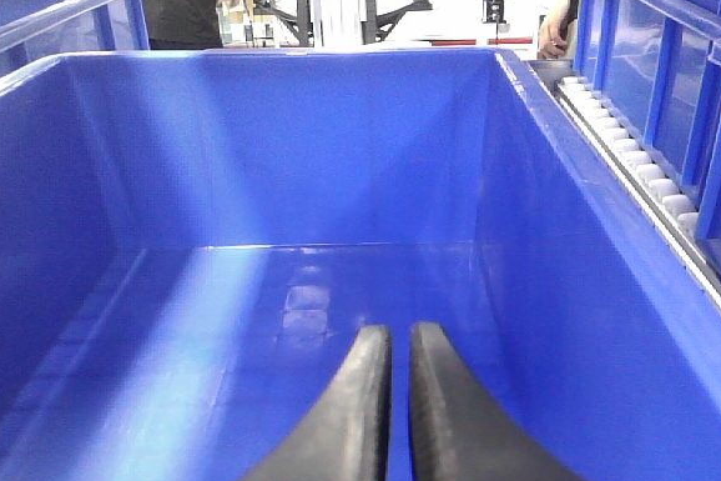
lateral move to align with the blue bin at <520, 98>	0.079 m to the right.
the blue bin at <520, 98> distance from lens	0.381 m.
the blue bin at <520, 98> vertical displacement from end effector boresight, wrist camera	0.002 m up.
